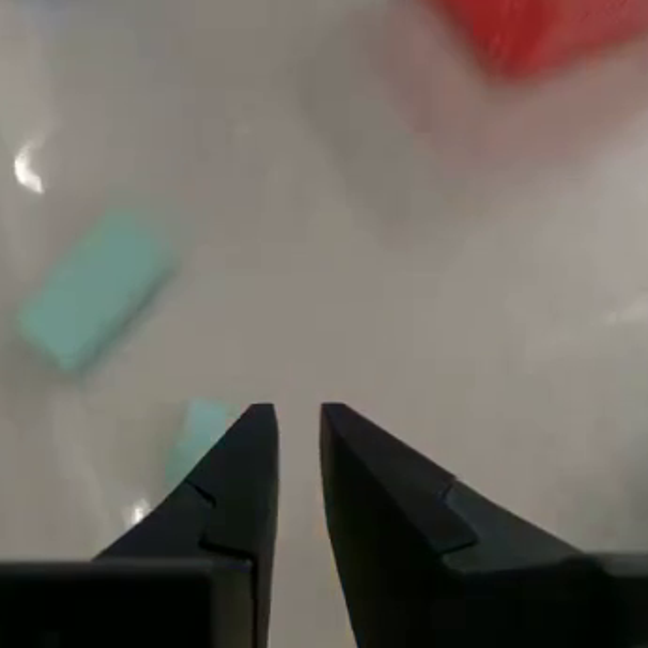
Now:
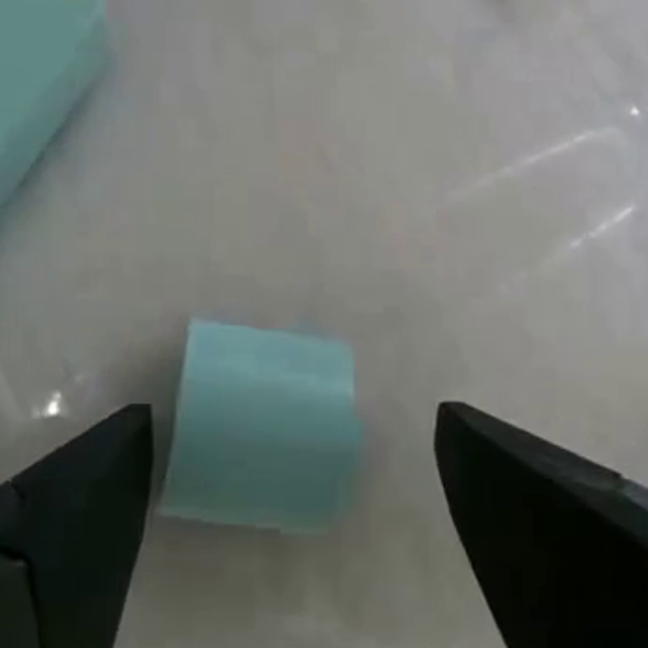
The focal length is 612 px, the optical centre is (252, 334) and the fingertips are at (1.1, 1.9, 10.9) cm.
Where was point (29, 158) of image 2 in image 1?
[129, 312]
